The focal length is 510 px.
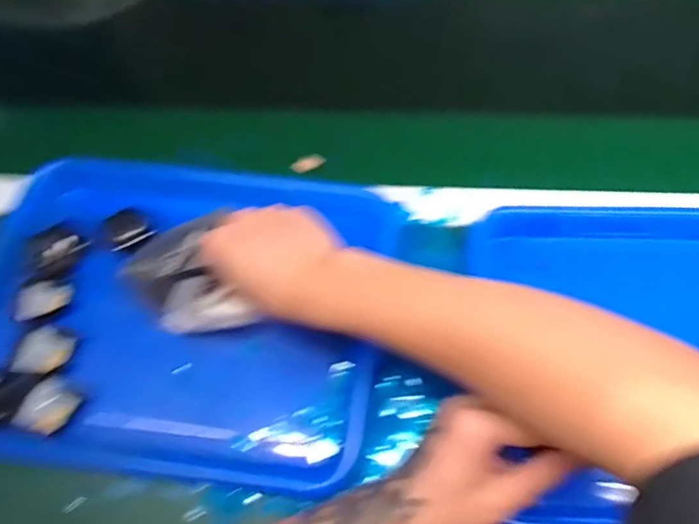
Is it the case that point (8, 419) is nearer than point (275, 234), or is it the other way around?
point (275, 234)

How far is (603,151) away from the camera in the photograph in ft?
1.958

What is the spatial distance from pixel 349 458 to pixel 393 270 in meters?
0.145

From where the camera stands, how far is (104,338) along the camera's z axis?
445 millimetres

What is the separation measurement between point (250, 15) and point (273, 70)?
140 millimetres

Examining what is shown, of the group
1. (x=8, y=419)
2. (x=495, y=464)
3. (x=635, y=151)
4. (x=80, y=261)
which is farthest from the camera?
(x=635, y=151)

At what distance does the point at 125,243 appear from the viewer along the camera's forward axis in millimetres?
483

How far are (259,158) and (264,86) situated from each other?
1.641 feet

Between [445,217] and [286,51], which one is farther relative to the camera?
[286,51]

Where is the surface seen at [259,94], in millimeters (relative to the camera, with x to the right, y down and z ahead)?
(-174, -338, 1068)

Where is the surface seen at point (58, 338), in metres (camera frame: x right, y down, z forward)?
(-0.229, 0.062, 0.451)

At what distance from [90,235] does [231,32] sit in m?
0.553

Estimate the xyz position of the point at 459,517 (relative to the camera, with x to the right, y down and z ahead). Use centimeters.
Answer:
(6.4, 14.6, 28.8)

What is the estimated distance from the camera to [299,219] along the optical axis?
387 mm

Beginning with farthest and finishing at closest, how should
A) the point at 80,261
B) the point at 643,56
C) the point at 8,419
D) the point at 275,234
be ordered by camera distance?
the point at 643,56 > the point at 80,261 > the point at 8,419 > the point at 275,234

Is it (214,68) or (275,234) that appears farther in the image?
(214,68)

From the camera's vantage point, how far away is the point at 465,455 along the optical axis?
28.6 centimetres

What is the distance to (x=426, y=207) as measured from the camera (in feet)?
1.540

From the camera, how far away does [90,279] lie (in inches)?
18.48

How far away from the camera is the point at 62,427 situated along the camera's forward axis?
418mm

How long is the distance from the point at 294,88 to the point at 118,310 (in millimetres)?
796

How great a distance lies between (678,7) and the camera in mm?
789

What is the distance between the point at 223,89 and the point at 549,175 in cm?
65.7
